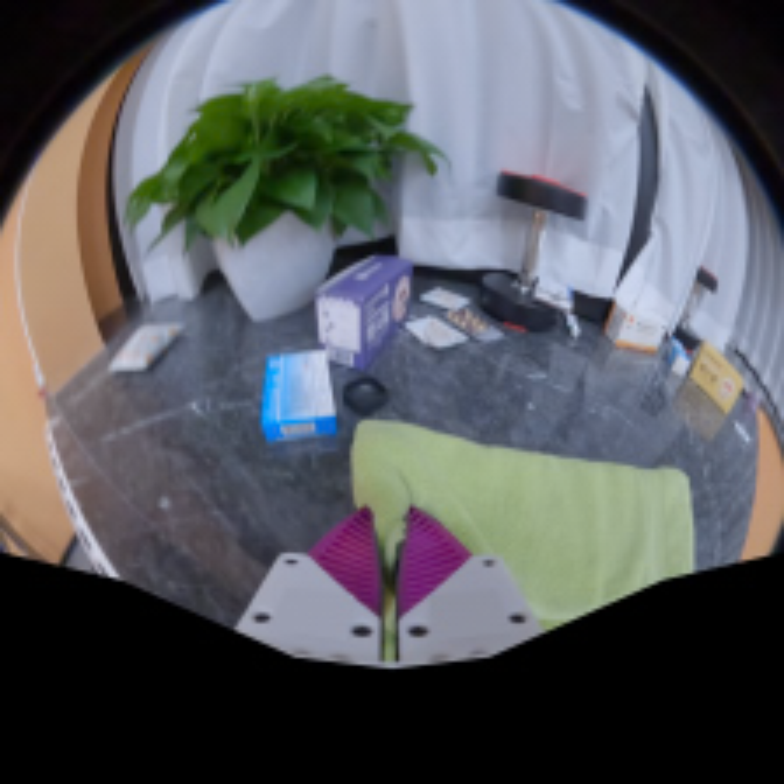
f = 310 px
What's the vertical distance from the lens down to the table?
234 millimeters.

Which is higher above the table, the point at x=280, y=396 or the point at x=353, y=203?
The point at x=353, y=203.

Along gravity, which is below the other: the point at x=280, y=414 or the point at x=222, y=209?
The point at x=280, y=414.

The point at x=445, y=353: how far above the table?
0 millimeters.

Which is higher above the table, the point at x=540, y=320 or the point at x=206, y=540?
The point at x=540, y=320.

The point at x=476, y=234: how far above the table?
122 millimeters.

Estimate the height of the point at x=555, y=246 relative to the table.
138 millimeters.

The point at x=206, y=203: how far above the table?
218 millimeters.

